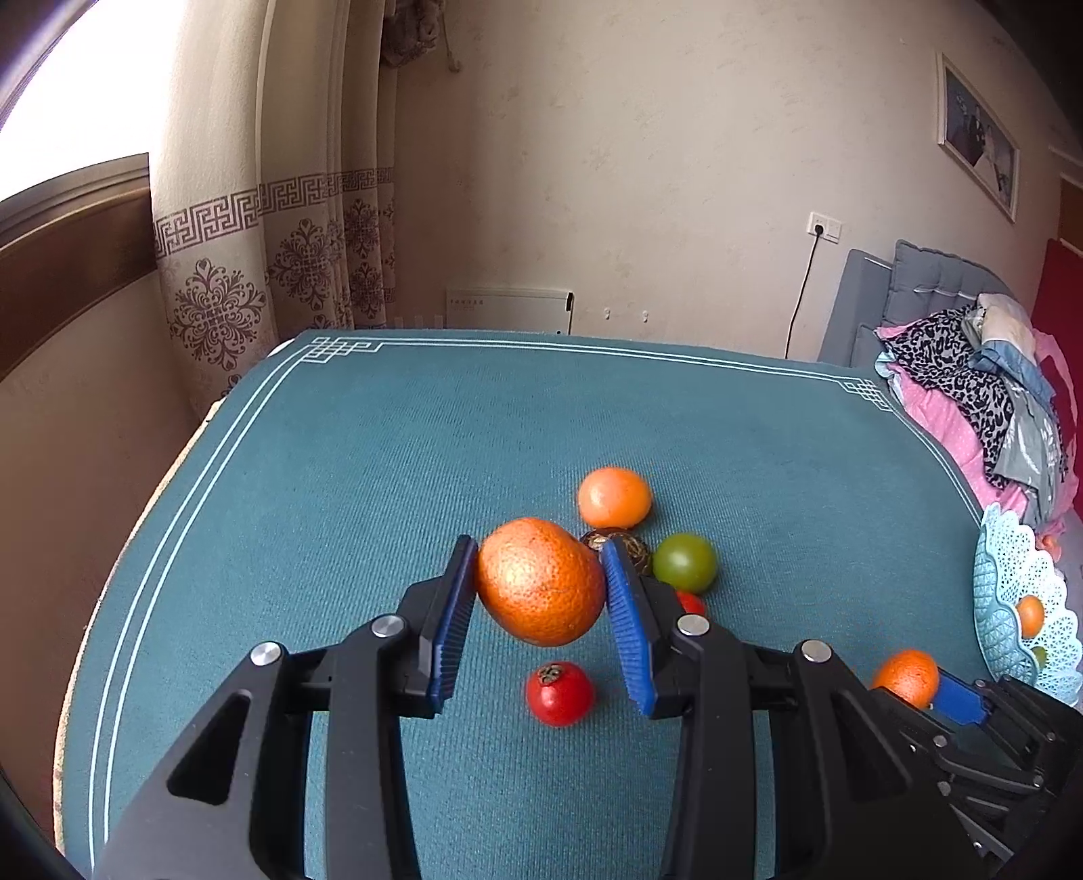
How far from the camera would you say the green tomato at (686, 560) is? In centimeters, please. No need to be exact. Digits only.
20
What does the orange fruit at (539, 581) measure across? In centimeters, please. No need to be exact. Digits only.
4
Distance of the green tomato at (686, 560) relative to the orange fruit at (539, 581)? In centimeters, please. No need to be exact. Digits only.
12
